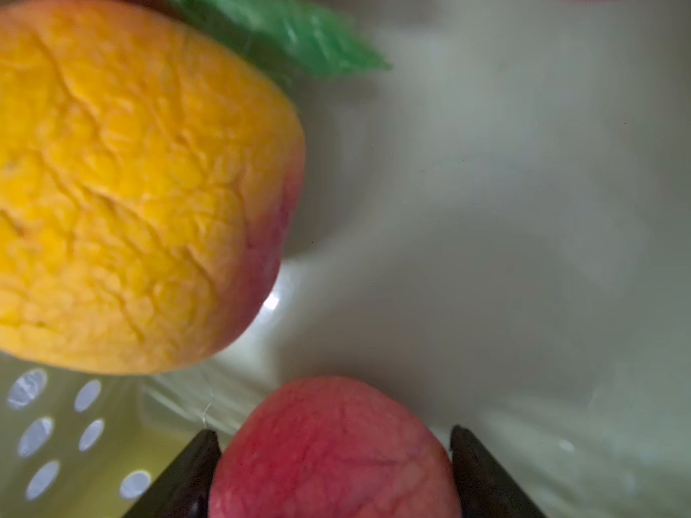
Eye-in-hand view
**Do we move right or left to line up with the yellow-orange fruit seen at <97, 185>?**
left

